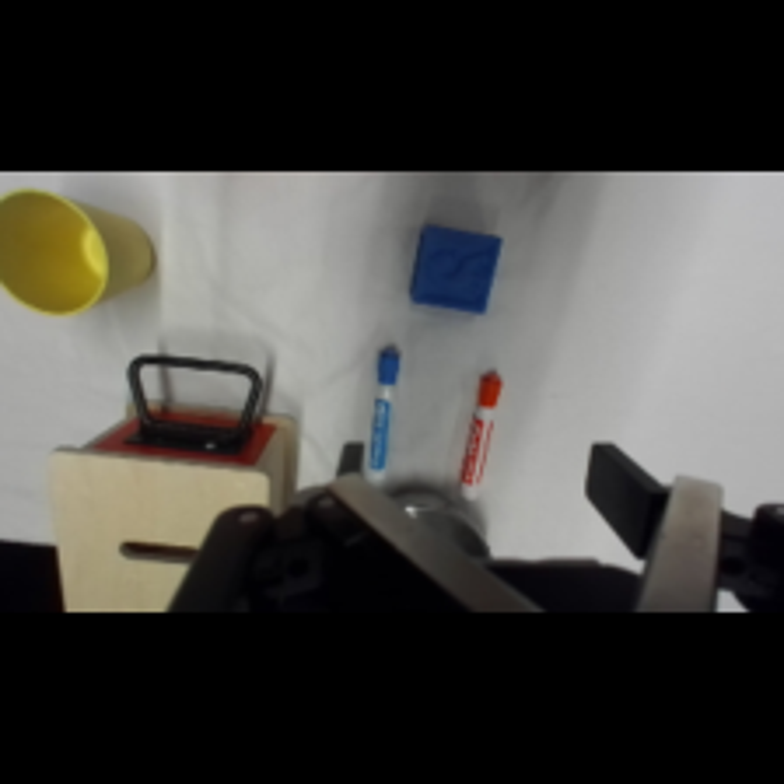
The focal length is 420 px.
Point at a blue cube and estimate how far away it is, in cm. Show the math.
Pixel: (456, 271)
Opposite edges: (449, 305), (462, 232)
Apparent size = sqrt((462 - 449)^2 + (305 - 232)^2) = 74 px
Real size ≈ 5.1 cm
Depth = focal length * real size / apparent size = 420 * 5.1 / 74 = 28.9 cm
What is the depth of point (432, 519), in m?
0.372
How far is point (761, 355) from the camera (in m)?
0.373
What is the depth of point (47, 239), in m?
0.307
